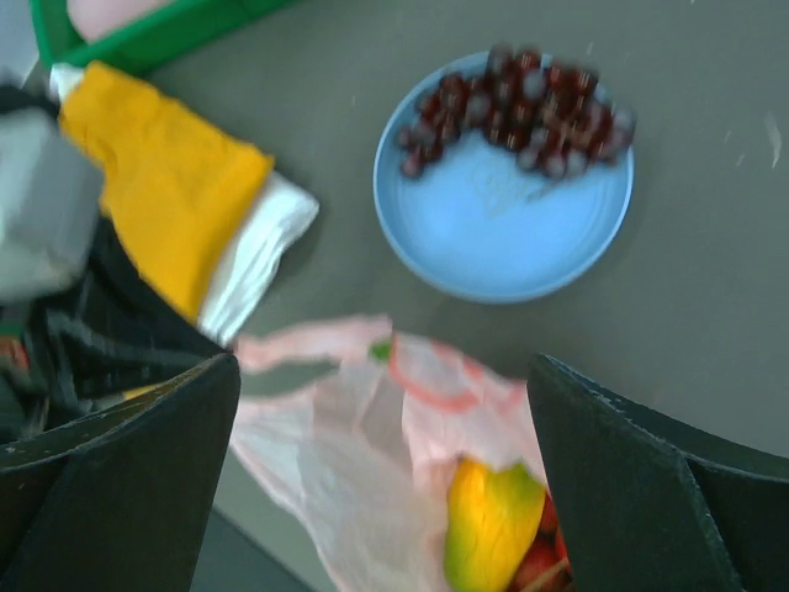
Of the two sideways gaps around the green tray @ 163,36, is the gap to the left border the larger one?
no

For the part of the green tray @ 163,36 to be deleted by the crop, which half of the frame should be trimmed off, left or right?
left

